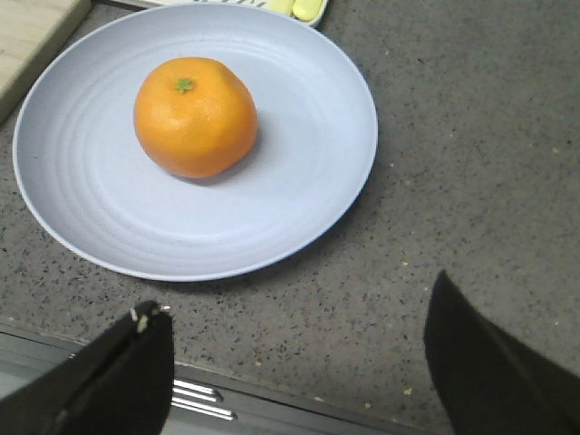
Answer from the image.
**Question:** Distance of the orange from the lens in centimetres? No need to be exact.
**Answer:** ~25 centimeters

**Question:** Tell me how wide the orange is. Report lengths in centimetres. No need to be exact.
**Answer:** ~7 centimeters

